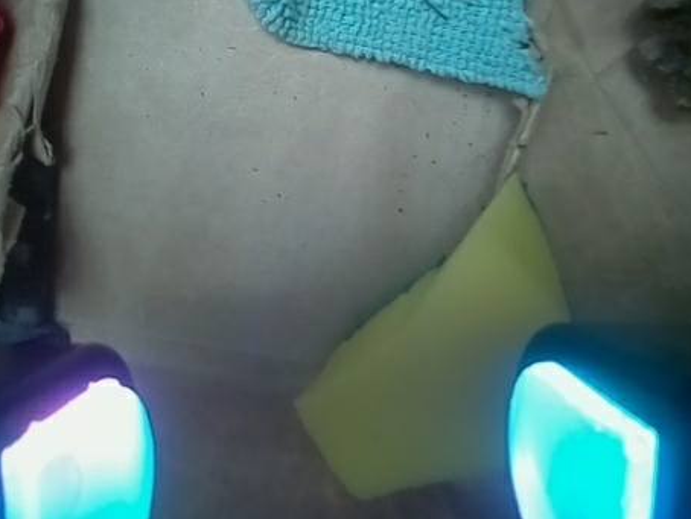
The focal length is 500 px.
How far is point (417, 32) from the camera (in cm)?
10.6
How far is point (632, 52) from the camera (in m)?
0.10
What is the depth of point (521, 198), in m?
0.09
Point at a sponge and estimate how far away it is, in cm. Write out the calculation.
Pixel: (402, 411)
Opposite edges: (344, 483), (556, 273)
Apparent span = sqrt((556 - 344)^2 + (483 - 273)^2) = 298 px
Physical span: about 5.8 cm
Distance from the camera = focal length * physical span / apparent span = 500 * 5.8 / 298 = 9.7 cm
